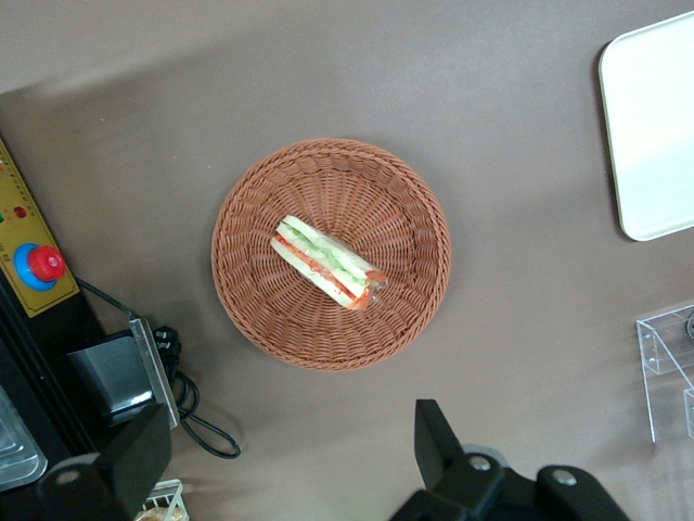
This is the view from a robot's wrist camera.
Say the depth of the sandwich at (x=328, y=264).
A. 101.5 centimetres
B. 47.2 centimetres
B
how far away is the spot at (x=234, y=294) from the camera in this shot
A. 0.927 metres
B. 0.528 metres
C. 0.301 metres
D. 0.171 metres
B
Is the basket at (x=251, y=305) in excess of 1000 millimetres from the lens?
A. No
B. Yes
A
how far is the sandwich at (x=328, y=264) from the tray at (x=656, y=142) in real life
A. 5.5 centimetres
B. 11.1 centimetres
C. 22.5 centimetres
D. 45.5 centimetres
D
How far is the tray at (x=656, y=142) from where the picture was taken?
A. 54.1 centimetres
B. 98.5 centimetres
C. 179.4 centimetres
A
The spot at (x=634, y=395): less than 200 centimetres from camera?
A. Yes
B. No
A
